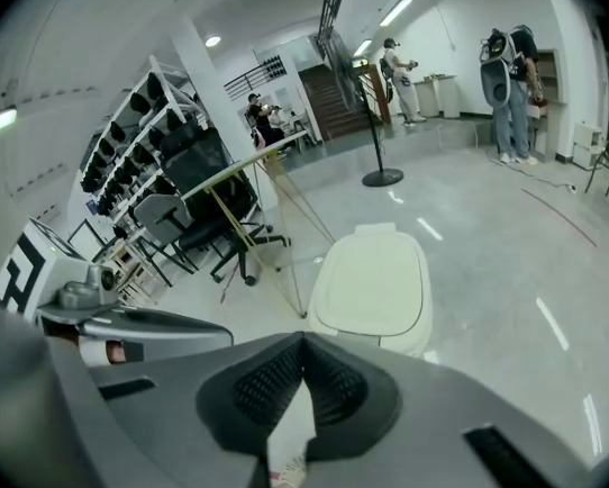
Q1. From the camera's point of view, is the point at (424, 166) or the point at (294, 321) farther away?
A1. point at (424, 166)

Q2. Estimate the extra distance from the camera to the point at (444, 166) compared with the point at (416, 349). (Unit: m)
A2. 1.12

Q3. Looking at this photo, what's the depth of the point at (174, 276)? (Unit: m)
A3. 1.71

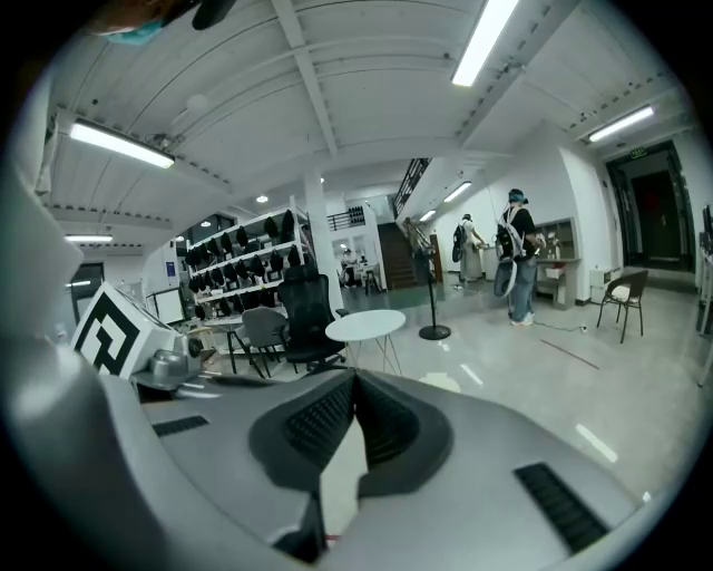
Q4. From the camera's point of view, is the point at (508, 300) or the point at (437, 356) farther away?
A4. point at (508, 300)

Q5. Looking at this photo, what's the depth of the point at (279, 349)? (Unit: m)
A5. 2.06

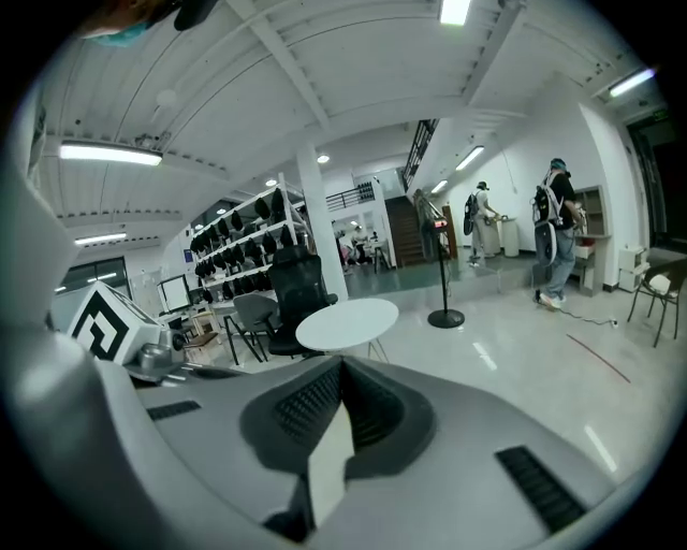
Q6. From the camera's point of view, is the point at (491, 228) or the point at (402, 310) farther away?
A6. point at (491, 228)

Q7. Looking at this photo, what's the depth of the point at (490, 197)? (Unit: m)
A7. 2.88

